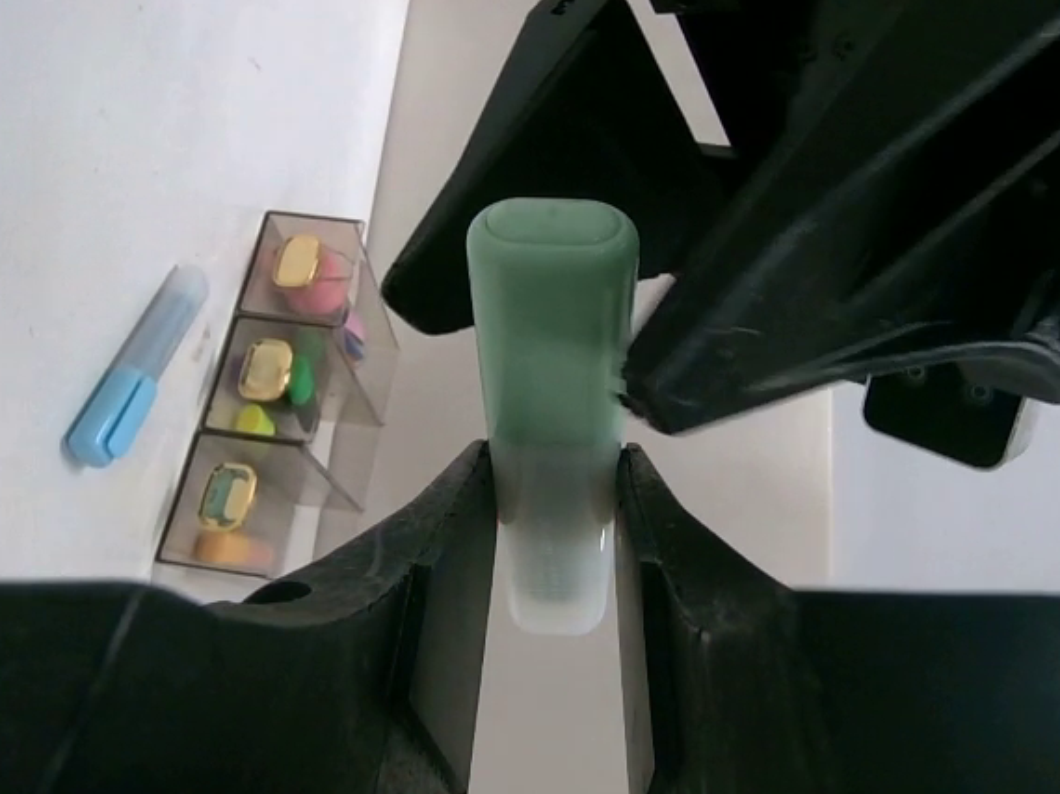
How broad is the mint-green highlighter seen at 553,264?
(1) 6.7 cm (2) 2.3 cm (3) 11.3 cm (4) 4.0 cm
2
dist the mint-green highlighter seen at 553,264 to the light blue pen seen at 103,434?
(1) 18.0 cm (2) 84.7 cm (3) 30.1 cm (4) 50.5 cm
3
